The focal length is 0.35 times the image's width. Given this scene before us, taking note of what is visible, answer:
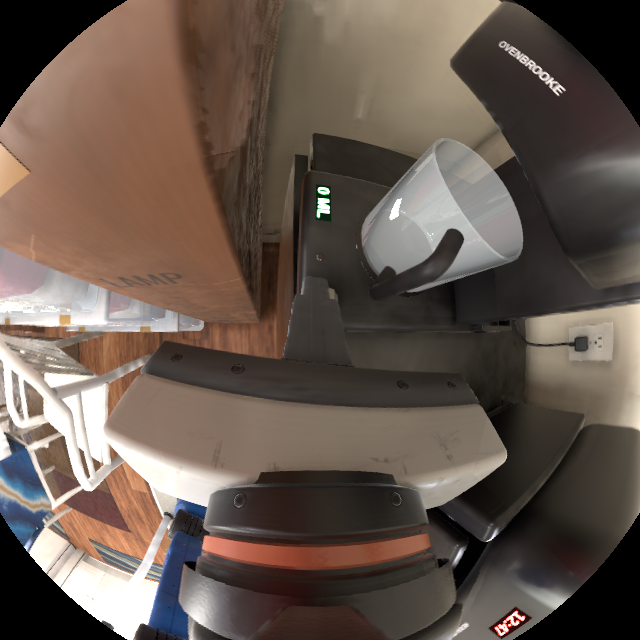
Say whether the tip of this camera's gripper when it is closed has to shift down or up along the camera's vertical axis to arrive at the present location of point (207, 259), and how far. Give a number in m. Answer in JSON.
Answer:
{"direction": "up", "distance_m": 0.036}

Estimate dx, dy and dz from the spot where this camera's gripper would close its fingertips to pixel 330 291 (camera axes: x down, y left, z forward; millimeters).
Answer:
(2, -15, -3)

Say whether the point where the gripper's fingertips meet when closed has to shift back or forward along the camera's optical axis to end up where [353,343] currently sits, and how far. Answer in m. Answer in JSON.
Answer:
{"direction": "forward", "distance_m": 0.058}

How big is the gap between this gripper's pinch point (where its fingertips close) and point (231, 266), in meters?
0.110

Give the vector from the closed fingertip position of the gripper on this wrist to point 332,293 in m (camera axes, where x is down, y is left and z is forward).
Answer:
(0.004, -0.017, -0.003)

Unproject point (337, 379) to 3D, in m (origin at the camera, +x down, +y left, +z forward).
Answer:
(0.020, -0.006, 0.075)

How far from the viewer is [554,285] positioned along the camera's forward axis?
123 millimetres

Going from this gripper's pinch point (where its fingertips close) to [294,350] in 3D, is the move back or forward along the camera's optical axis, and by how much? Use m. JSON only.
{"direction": "back", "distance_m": 0.104}

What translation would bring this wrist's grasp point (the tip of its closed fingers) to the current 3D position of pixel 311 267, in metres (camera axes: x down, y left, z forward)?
(-0.025, 0.003, 0.017)

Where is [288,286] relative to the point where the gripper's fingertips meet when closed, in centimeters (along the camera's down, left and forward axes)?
(-2.0, 4.0, 11.5)

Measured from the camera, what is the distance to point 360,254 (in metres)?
0.237

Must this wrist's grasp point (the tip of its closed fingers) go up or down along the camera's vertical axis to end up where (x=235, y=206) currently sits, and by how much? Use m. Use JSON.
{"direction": "up", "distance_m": 0.075}

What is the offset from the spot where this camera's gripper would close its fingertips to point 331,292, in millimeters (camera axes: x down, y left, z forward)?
(3, -16, -3)

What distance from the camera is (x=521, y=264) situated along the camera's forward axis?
0.524ft

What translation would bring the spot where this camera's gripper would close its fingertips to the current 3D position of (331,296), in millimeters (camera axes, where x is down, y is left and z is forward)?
(7, -16, -3)

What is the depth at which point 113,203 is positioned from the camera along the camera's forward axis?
0.086 metres

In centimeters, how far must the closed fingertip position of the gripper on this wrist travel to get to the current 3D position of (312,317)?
7.7
